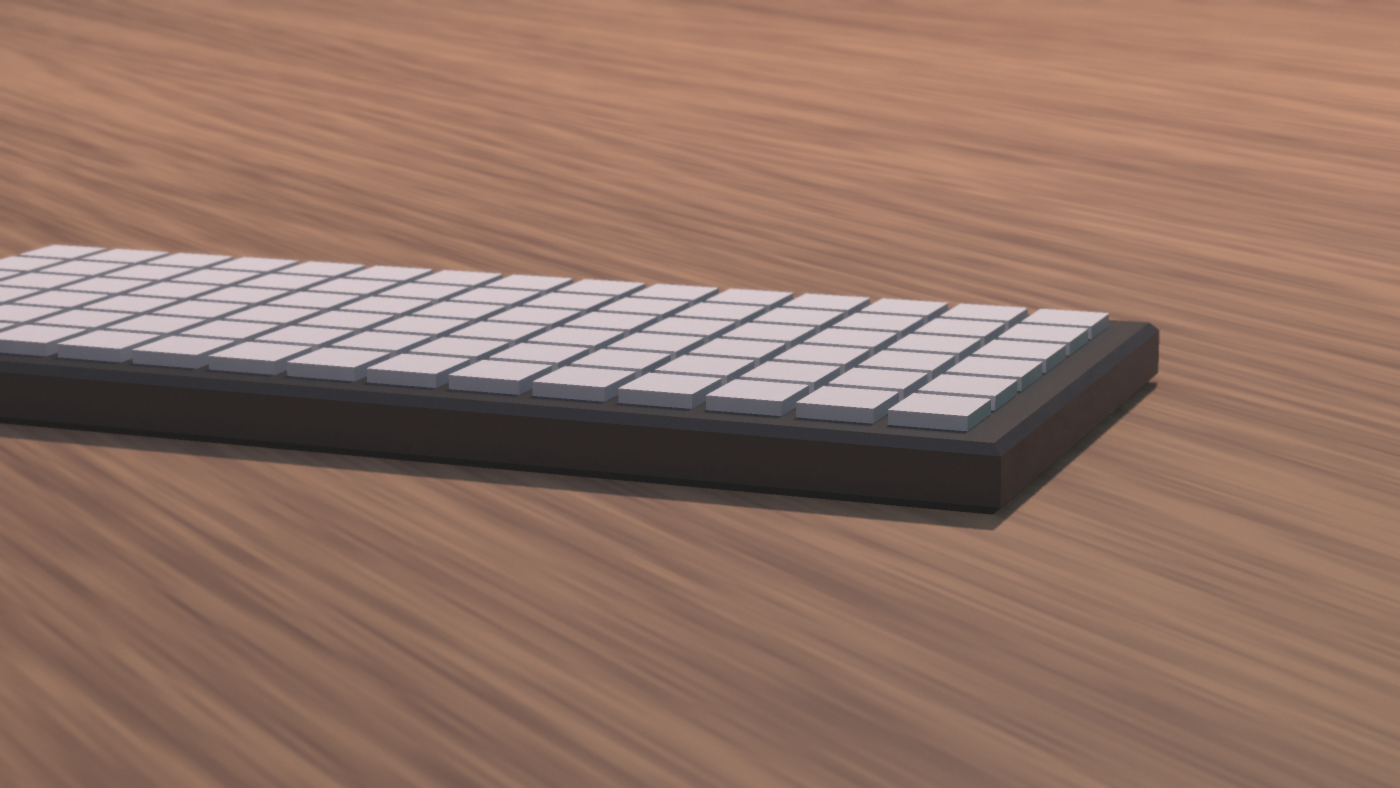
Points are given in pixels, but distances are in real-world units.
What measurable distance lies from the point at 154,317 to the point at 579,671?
0.236 metres

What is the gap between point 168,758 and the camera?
16.54 inches

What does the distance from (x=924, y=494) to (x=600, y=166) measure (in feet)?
1.584

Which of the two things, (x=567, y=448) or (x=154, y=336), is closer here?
(x=567, y=448)

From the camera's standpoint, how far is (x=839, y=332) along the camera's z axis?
638 millimetres

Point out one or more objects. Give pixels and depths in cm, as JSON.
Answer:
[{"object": "keyboard", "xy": [564, 373], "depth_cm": 59.8}]

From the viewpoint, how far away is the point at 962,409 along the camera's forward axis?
0.562 metres

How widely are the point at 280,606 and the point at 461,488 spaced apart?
84mm

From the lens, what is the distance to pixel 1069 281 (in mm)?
792

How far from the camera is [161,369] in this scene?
2.031ft

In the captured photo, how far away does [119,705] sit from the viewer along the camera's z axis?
44.4cm

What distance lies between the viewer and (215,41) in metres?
1.476

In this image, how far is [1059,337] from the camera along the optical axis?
630 millimetres

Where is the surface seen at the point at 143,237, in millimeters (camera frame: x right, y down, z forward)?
(-168, -47, 876)

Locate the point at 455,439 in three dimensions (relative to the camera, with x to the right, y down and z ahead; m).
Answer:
(-0.050, 0.009, 0.589)

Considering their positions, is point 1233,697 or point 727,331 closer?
point 1233,697

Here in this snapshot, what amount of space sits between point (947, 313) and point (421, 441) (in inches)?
5.27

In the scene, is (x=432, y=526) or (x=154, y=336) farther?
(x=154, y=336)
